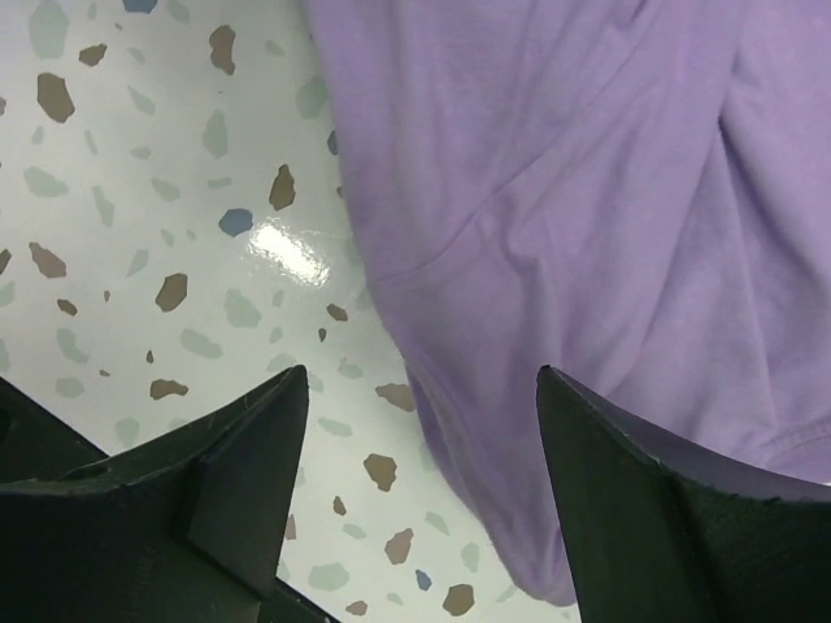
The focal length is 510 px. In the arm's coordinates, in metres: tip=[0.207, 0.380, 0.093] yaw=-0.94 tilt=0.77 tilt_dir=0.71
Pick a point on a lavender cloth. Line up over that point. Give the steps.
Lavender cloth: pixel (587, 184)
Spot straight below the gripper: (432, 350)
Offset right in the picture: about 0.057 m
Offset up in the picture: about 0.063 m
Picture right, in the arm's axes = (cos(yaw), sin(yaw)) = (cos(-0.94), sin(-0.94)) = (0.590, -0.808)
Picture up, in the arm's axes = (-sin(yaw), cos(yaw)) = (0.808, 0.590)
Move = offset right * picture right + offset up * picture up = 0.057 * (0.590, -0.808) + 0.063 * (0.808, 0.590) = (0.085, -0.009) m
Target = tip + move = (0.207, 0.380) + (0.085, -0.009) = (0.292, 0.371) m
Length of the move = sqrt(0.085^2 + (-0.009)^2) = 0.085 m
Already lined up (within 0.02 m)? 0.085 >= 0.02, so no
